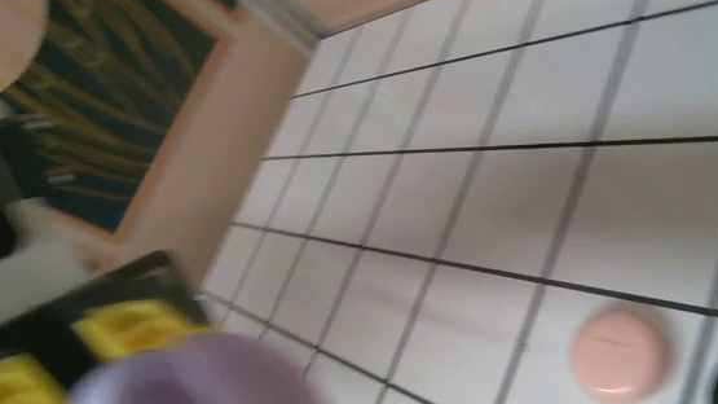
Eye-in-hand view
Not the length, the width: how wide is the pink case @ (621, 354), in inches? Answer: 1.9
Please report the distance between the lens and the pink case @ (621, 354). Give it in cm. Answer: 25.5
